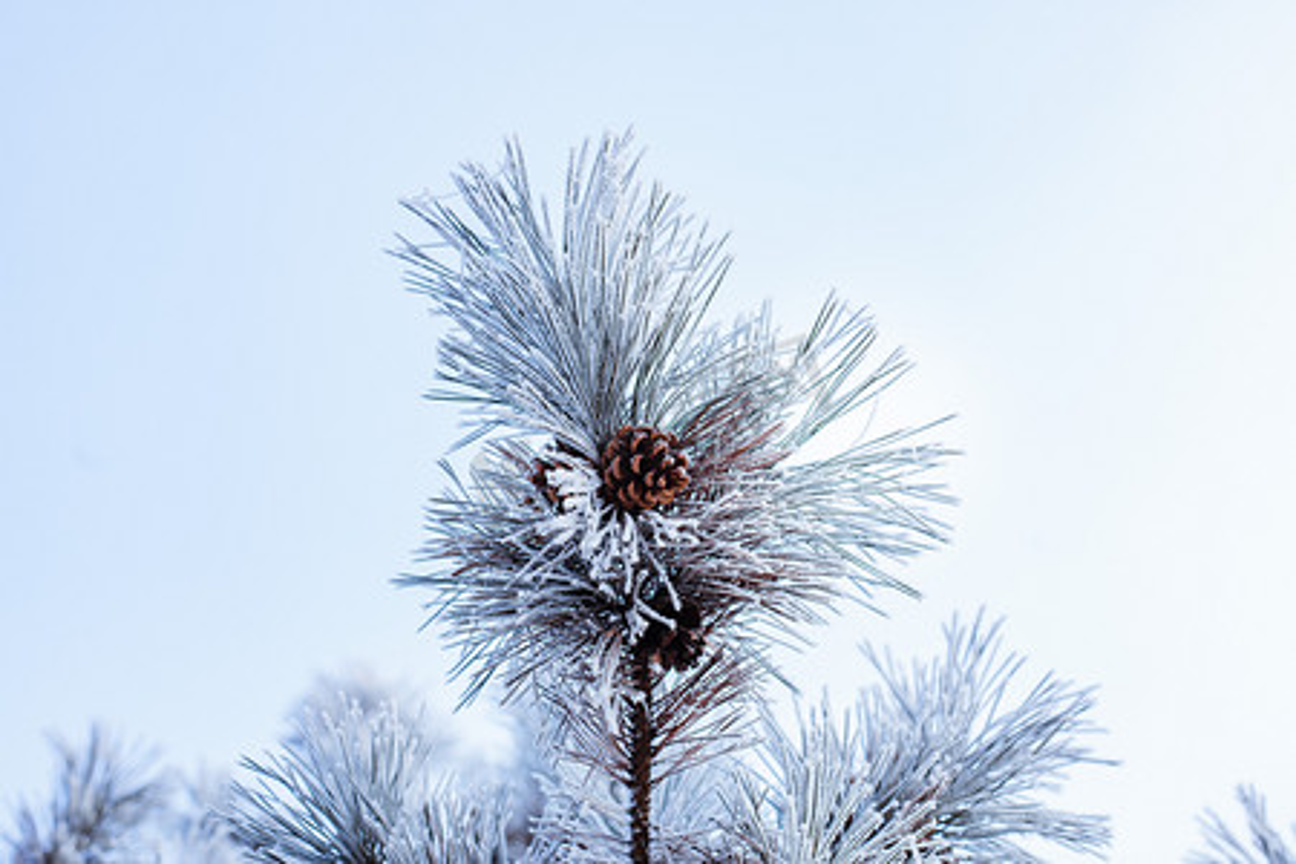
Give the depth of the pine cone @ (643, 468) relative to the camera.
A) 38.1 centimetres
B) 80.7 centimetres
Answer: B)
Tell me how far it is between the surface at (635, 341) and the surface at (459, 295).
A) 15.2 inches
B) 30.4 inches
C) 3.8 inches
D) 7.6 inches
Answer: C)
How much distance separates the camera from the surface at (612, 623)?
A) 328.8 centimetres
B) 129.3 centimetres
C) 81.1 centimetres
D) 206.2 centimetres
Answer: C)
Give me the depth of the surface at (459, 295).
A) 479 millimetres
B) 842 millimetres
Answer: B)
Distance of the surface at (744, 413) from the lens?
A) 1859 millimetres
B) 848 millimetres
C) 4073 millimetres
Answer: B)
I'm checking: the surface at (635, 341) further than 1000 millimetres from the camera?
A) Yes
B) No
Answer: B)
